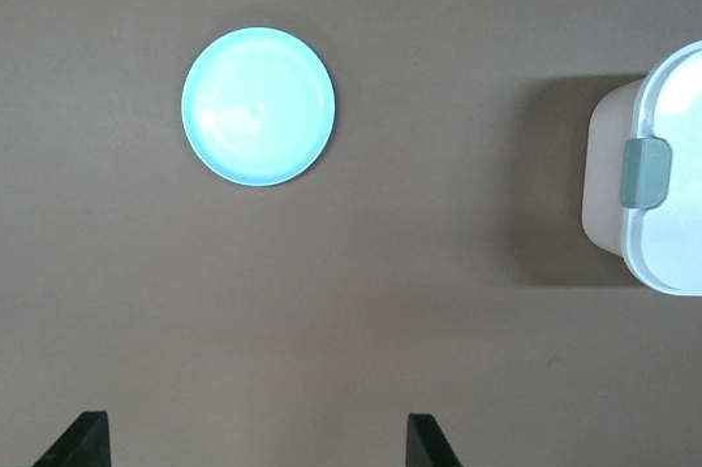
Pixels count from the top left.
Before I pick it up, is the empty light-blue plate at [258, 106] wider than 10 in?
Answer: no
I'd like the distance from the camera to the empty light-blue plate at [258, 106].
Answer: roughly 0.616 m
